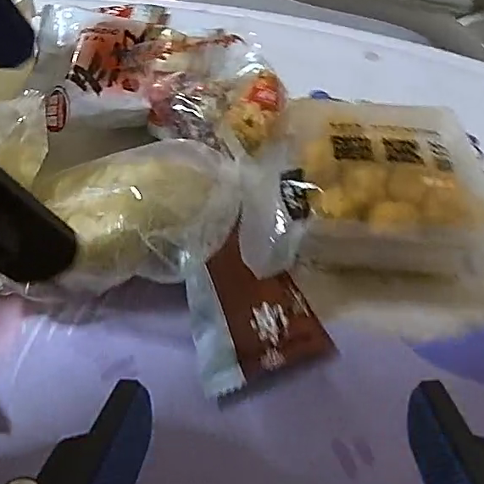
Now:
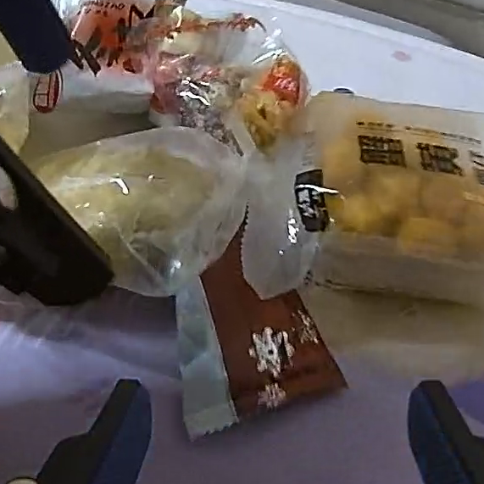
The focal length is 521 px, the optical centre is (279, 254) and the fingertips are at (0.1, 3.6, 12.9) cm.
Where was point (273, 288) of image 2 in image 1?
[268, 270]
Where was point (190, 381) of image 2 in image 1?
[202, 351]
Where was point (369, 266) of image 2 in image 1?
[349, 247]
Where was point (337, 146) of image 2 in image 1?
[314, 146]
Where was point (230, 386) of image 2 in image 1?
[236, 353]
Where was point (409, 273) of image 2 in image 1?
[384, 251]
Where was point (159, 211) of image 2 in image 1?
[168, 212]
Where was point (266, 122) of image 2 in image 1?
[252, 130]
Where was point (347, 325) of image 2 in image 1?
[332, 297]
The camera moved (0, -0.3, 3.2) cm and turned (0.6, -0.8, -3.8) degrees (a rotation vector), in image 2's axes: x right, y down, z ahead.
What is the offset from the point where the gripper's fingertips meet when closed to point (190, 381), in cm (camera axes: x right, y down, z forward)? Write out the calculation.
In image 1: (202, 351)
Lens distortion: small
With the camera's turn undone = (202, 351) rotated by (-0.6, 0.8, 3.8) degrees = (203, 351)
Shift in y = 351 - 381 = -30 px
Pixels from centre = 351 - 254 = 97 px
Depth = (focal length * move down - pixels from centre * move ahead) / shift = (521 * (-0.3) - 97 * 3.2) / (-30) = (-156.3 - 310.4) / (-30) = -466.7 / (-30) = 15.6 cm
Right of the camera = (x - centre x) * depth / focal length = (190 - 279) * 15.6 / 521 = -2.7 cm
Down from the camera = (y - centre y) * depth / focal length = (381 - 254) * 15.6 / 521 = 3.8 cm
From the fingertips = (right, down, depth) - fingertips = (-2.7, 3.8, 15.6) - (0.1, 3.6, 12.9) = (-2.8, 0.2, 2.7) cm
Between the fingers? no
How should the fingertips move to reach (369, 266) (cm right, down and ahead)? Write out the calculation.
In image 1: (349, 247)
Lens distortion: too large to triangulate
Depth by eye: about 16.9 cm
Right of the camera = (x - centre x) * depth / focal length = (369 - 279) * 16.9 / 521 = 2.9 cm
Down from the camera = (y - centre y) * depth / focal length = (266 - 254) * 16.9 / 521 = 0.4 cm
From the fingertips = (right, down, depth) - fingertips = (2.9, 0.4, 16.9) - (0.1, 3.6, 12.9) = (2.8, -3.2, 4.0) cm
Between the fingers? no
